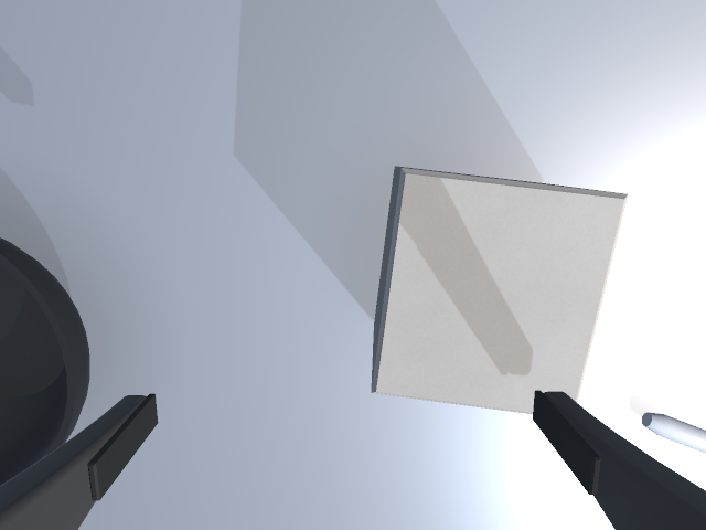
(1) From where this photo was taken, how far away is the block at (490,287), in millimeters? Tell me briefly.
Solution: The distance between the lens and the block at (490,287) is 133 mm.
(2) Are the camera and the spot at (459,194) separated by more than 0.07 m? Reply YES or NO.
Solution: YES
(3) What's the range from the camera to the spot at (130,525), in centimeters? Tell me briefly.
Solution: The distance from the camera to the spot at (130,525) is 23.9 cm.
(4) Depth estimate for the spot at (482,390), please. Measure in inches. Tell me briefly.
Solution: The spot at (482,390) has a depth from the camera of 5.5 in.
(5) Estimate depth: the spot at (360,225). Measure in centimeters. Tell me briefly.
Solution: The spot at (360,225) appears at a camera distance of 19.8 cm.
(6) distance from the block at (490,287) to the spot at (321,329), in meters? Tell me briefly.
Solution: The estimated distance from the spot at (321,329) to the block at (490,287) is 0.096 m.
